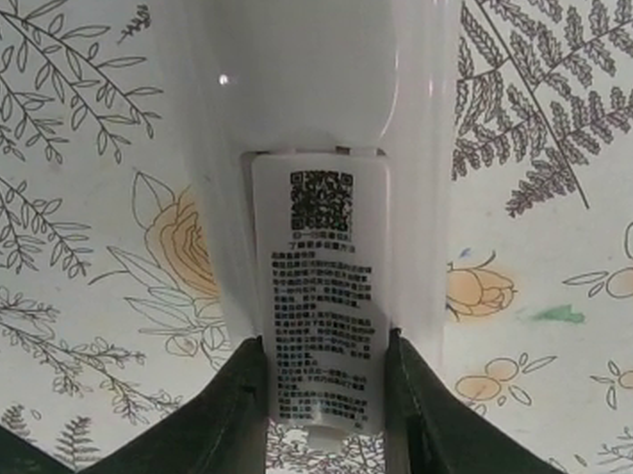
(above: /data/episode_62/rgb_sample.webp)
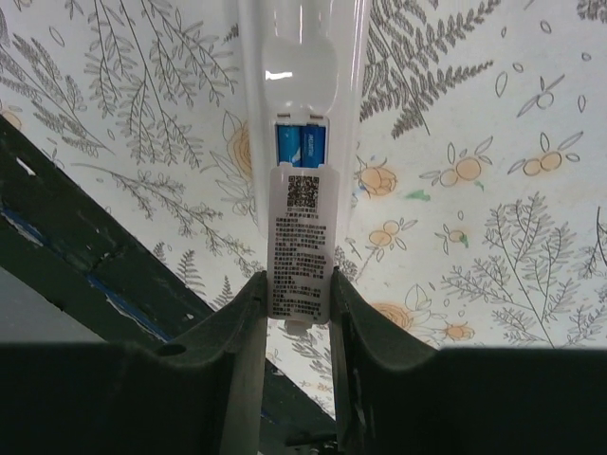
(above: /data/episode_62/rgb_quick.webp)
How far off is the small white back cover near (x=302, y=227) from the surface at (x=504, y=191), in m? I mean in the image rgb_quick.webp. They're about 0.118 m apart.
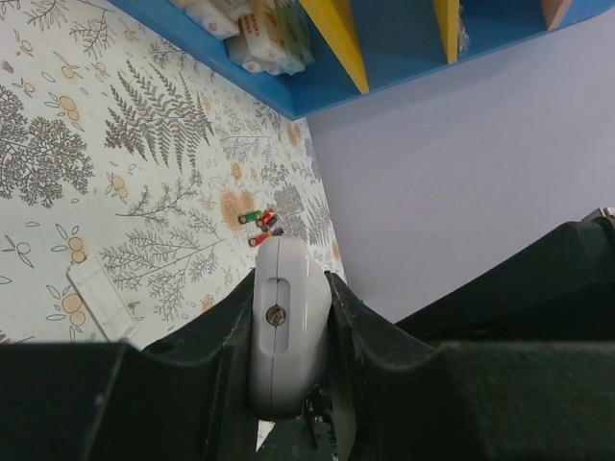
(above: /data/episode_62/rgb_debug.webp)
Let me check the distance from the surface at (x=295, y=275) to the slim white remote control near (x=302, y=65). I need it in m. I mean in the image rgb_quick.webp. Around 0.078 m.
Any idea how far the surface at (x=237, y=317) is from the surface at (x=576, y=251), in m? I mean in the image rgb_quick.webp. roughly 0.201 m
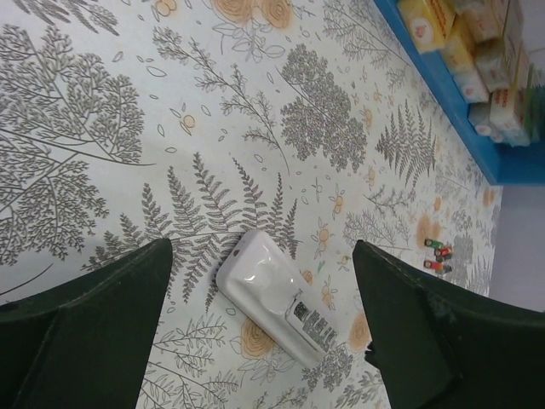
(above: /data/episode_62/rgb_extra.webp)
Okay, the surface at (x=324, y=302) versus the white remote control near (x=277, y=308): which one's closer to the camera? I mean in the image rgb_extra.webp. The white remote control near (x=277, y=308).
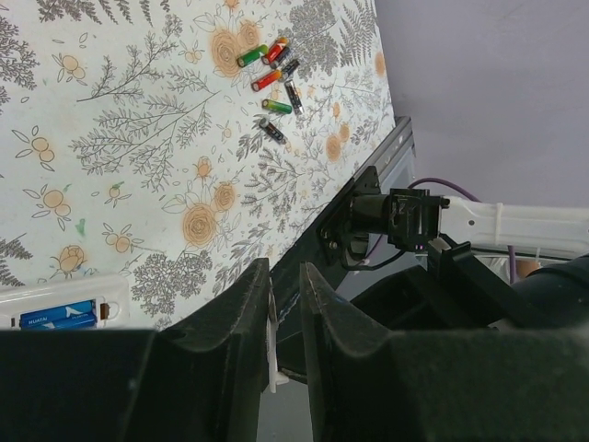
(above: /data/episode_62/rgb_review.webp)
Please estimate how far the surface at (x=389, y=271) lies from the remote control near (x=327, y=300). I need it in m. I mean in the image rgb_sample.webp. Roughly 0.013 m in a straight line.
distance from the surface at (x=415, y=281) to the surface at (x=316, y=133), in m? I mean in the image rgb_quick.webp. It comes to 0.125 m.
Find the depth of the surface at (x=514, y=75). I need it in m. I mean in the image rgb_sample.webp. I'd estimate 0.129 m.
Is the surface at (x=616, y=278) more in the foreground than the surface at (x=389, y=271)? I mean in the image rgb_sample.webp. No.
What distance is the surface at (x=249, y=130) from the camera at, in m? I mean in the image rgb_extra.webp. Estimated at 0.232 m.
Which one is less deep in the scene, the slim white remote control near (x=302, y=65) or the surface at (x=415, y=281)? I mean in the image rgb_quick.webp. That would be the slim white remote control near (x=302, y=65).
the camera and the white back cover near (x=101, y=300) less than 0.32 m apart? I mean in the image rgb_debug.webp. Yes.
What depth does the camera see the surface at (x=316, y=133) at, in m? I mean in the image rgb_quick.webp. Somewhere near 0.156 m.
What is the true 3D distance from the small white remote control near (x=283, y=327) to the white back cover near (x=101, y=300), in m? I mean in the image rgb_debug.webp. ~0.192 m
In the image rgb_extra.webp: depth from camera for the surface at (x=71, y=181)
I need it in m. The depth is 0.160 m.
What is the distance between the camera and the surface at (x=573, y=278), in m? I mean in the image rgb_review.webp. Approximately 0.155 m.
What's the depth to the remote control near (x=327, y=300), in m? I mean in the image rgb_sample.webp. Somewhere near 0.128 m.
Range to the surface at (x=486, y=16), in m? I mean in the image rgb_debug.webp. The camera is 0.538 m from the surface at (x=486, y=16).
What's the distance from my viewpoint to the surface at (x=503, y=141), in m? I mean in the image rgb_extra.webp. I'd say 0.546 m.
